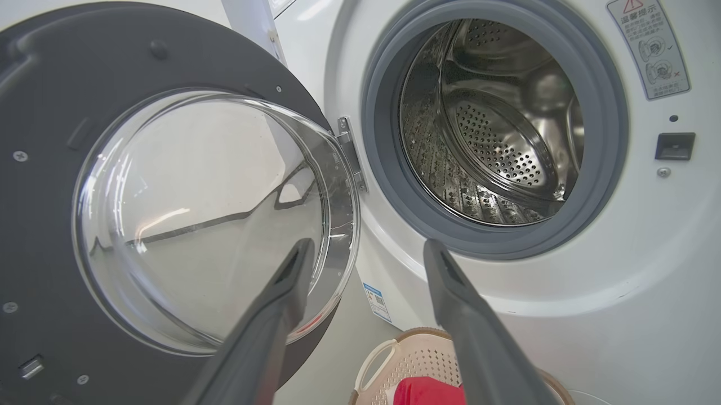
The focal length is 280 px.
What distance separates the spot at pixel (136, 184) from the camera?
219 mm

When you look at this photo, can you tell me which of the two, the spot at pixel (552, 295) or the spot at pixel (431, 100), is positioned farther away from the camera that took it?
the spot at pixel (431, 100)

camera to the spot at pixel (116, 160) longer than camera to the spot at pixel (466, 195)?
nope

